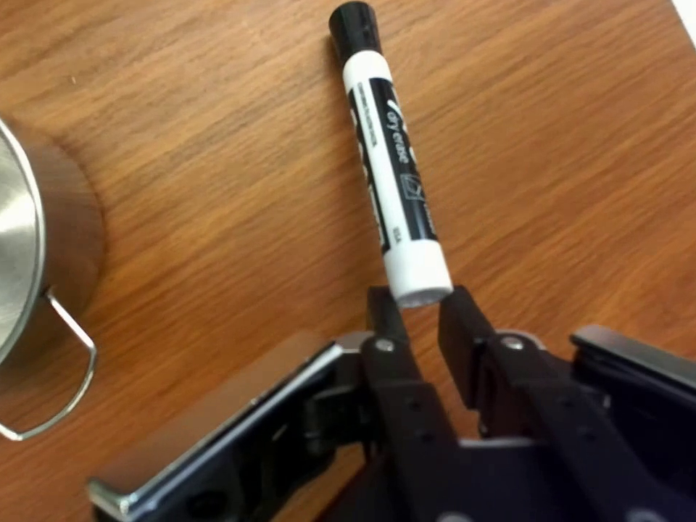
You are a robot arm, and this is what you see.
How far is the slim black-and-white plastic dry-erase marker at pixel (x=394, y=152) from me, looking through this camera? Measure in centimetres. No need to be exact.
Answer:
About 18 centimetres
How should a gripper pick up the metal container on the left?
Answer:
Grasp its wire handle gently.
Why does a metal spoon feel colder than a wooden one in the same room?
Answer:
Metal conducts heat away from your hand faster than wood does.
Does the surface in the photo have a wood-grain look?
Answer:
Yes, the surface has a brown wood-grain look.
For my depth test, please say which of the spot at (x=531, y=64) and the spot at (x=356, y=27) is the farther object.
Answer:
The spot at (x=531, y=64)
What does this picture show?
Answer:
A black-and-white dry-erase marker lies on a wood-grain surface by the tips of a dark gripper, with part of a shiny metal container with a wire handle on the left.
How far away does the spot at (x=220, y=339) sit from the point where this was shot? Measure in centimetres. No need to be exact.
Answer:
About 21 centimetres
